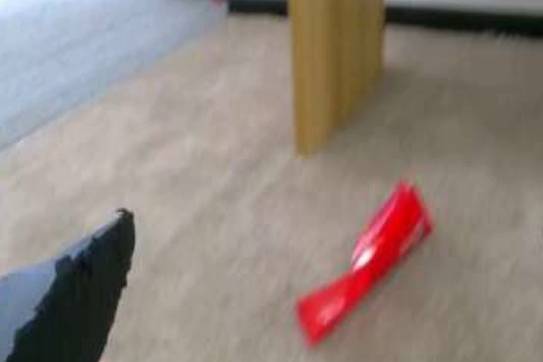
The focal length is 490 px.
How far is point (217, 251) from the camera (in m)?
0.656
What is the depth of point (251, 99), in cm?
102.9
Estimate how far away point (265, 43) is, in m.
1.300
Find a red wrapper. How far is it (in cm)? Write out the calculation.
Location: (398, 225)
Endpoints: (306, 334), (420, 200)
Size in pixels = sqrt((420 - 306)**2 + (334 - 200)**2) = 176 px
Actual size ~ 20.6 cm
Distance from the camera = focal length * actual size / size in pixels = 490 * 20.6 / 176 = 57.4 cm
